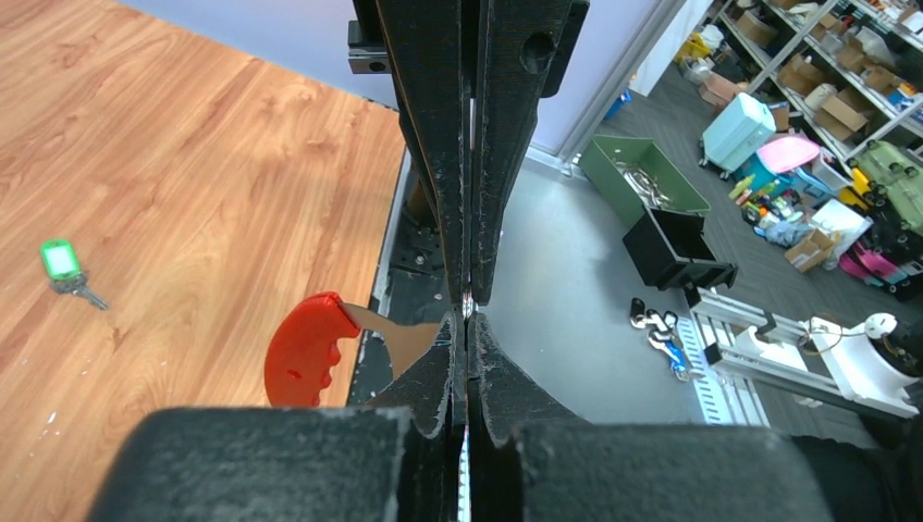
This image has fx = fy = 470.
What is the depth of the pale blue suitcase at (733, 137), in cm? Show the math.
Real size: about 53.2 cm
Edge pixels: (711, 162), (764, 105)
Size in the image = sqrt((764 - 711)^2 + (162 - 105)^2) = 78 px
Distance from the camera = focal length * real size / size in the image = 470 * 53.2 / 78 = 320.6 cm
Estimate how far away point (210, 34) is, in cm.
76.6
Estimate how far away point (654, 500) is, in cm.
3.0
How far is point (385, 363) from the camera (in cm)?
49.0
